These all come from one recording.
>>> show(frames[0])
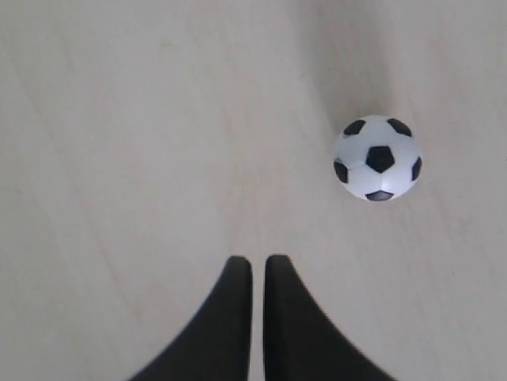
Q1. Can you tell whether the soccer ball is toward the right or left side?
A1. Right.

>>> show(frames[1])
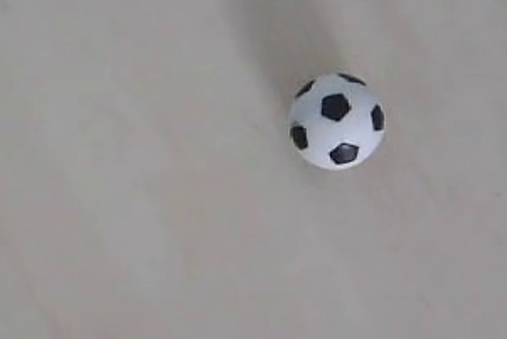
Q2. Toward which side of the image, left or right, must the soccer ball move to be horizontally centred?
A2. Left.

